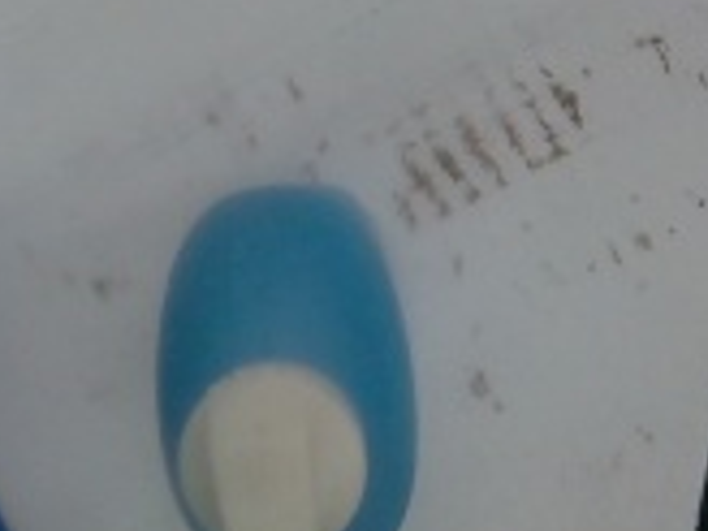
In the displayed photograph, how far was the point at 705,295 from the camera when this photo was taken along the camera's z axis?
1.149ft

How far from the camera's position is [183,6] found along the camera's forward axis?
342 mm

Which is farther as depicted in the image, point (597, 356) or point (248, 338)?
point (597, 356)

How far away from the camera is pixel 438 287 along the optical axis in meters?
0.35

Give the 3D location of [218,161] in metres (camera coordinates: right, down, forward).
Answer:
(-0.051, -0.038, 0.346)

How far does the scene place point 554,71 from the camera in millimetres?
345

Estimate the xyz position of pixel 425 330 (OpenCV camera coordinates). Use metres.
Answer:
(0.024, 0.024, 0.351)

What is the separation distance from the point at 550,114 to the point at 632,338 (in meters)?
0.08

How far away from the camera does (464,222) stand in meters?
0.35

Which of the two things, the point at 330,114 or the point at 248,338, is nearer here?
the point at 248,338

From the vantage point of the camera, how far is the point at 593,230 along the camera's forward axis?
13.72 inches

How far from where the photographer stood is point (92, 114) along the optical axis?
34.5cm

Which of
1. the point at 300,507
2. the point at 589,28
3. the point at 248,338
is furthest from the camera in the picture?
the point at 589,28

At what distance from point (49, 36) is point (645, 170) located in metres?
0.22

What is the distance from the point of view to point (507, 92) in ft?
1.13

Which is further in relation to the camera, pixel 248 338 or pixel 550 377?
pixel 550 377

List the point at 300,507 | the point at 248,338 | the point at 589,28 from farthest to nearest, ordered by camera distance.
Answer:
1. the point at 589,28
2. the point at 248,338
3. the point at 300,507

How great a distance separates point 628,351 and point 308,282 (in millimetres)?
198

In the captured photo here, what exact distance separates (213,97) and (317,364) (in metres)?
0.19

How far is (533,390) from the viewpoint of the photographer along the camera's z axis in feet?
1.16

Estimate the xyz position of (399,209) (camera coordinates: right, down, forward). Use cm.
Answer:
(1.5, -2.0, 34.7)

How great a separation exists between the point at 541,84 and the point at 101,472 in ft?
0.71

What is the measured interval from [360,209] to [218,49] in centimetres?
7.9
